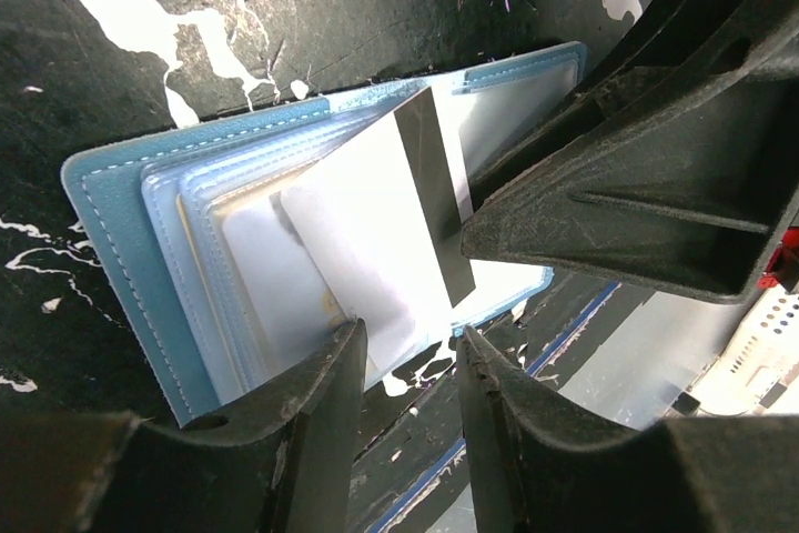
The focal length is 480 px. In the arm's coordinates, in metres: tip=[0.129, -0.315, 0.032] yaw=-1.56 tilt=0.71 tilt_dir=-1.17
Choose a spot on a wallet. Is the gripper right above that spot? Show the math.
Wallet: at (273, 217)
Spot straight below the gripper: (384, 309)
Offset right in the picture ≈ -0.029 m
Offset up in the picture ≈ 0.041 m
Picture right, in the arm's axes = (cos(yaw), sin(yaw)) = (cos(-1.56), sin(-1.56)) = (0.011, -1.000)
Picture up, in the arm's axes = (-sin(yaw), cos(yaw)) = (1.000, 0.011)
Move = offset right × picture right + offset up × picture up = -0.029 × (0.011, -1.000) + 0.041 × (1.000, 0.011) = (0.041, 0.029) m
Target = tip + move = (0.129, -0.315) + (0.041, 0.029) = (0.170, -0.286) m
Length of the move = √(0.041² + 0.029²) = 0.050 m
Lined up (within 0.02 m)? 0.050 ≥ 0.02, so no
